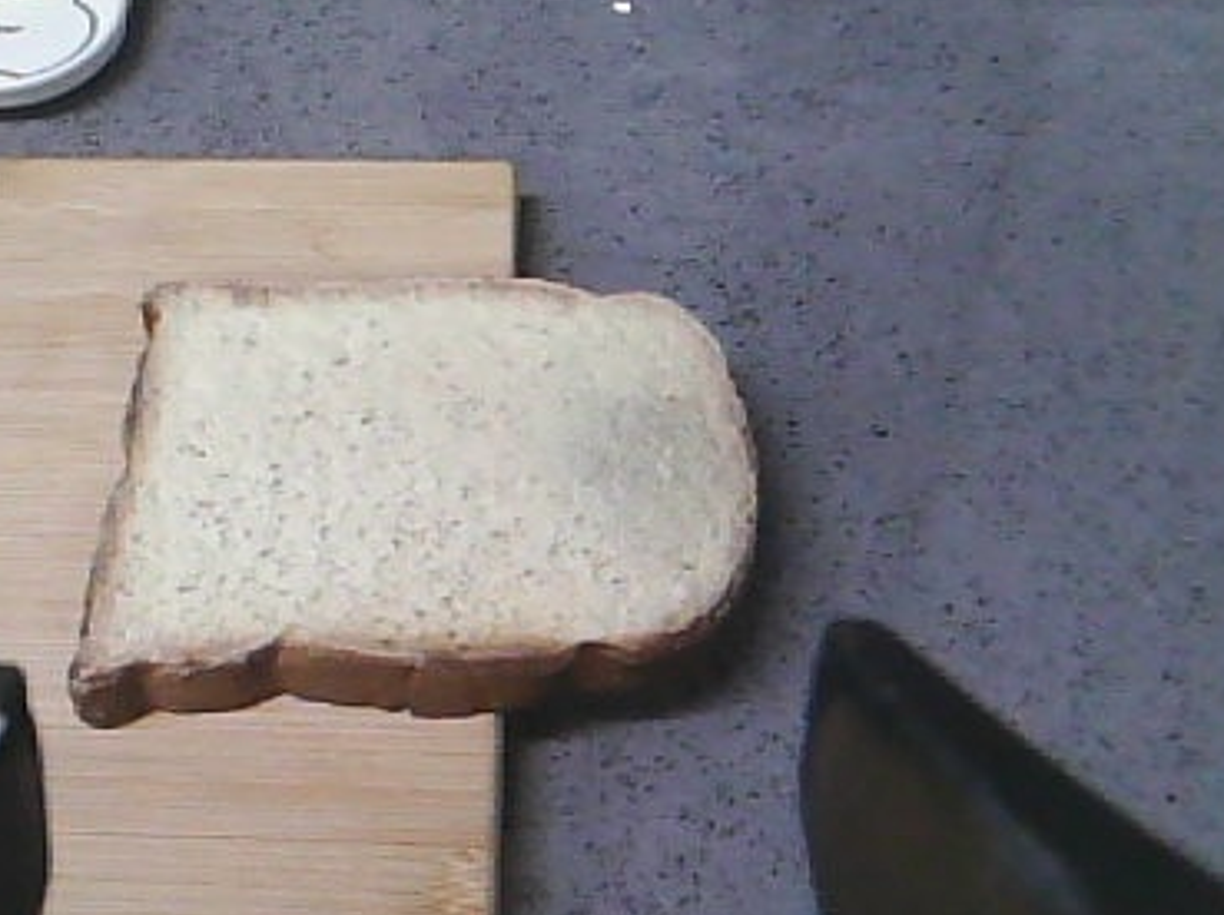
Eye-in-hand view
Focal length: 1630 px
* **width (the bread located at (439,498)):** 0.136 metres.
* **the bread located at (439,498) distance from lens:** 0.342 metres.
